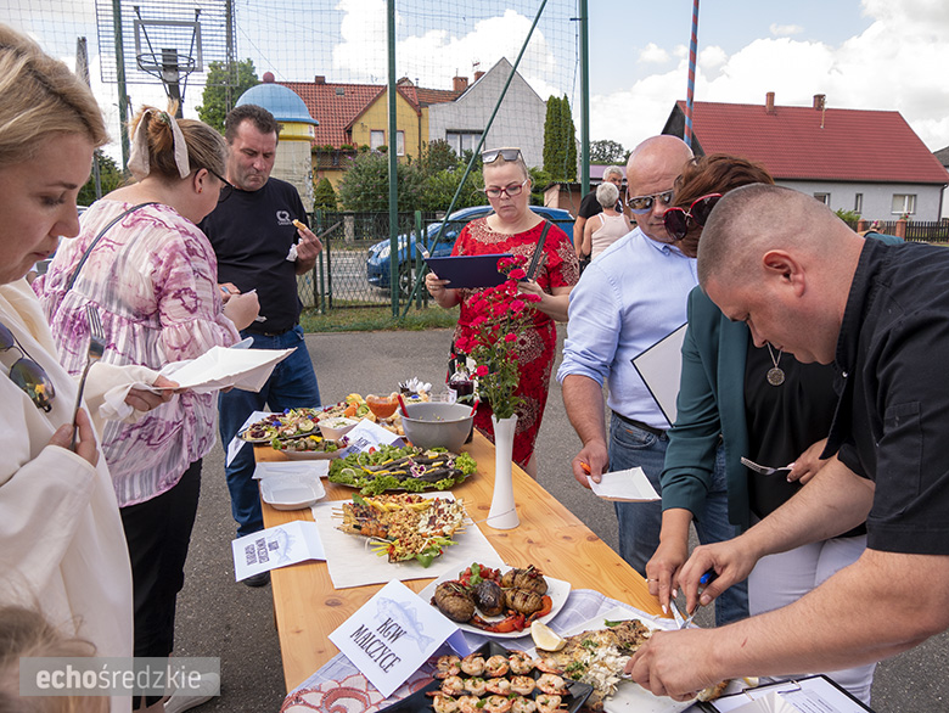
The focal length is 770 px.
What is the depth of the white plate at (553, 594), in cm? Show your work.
Endpoints: (417, 594), (563, 606)
Actual size ≈ 27.3 cm
Size in the image = sqrt((563 - 417)^2 + (606 - 594)^2) = 146 px
Depth = focal length * actual size / size in the image = 770 * 27.3 / 146 = 144.0 cm
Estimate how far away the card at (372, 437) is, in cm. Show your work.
Endpoints: (340, 454), (402, 442)
Actual size ≈ 18.1 cm
Size in the image = sqrt((402 - 340)^2 + (454 - 442)^2) = 63 px
Depth = focal length * actual size / size in the image = 770 * 18.1 / 63 = 221.2 cm
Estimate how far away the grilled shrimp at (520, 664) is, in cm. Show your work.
Endpoints: (508, 663), (534, 664)
Actual size ≈ 4.0 cm
Size in the image = sqrt((534 - 508)^2 + (664 - 663)^2) = 26 px
Depth = focal length * actual size / size in the image = 770 * 4.0 / 26 = 118.5 cm
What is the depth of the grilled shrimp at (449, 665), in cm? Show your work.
Endpoints: (435, 666), (460, 666)
Actual size ≈ 3.8 cm
Size in the image = 460 - 435 = 25 px
Depth = focal length * actual size / size in the image = 770 * 3.8 / 25 = 117.0 cm
